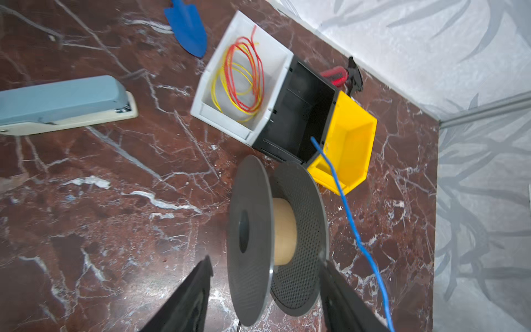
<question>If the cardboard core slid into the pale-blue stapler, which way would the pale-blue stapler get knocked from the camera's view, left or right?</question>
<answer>left</answer>
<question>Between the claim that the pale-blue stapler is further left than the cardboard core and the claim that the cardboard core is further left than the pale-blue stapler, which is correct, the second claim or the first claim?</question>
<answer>the first claim</answer>
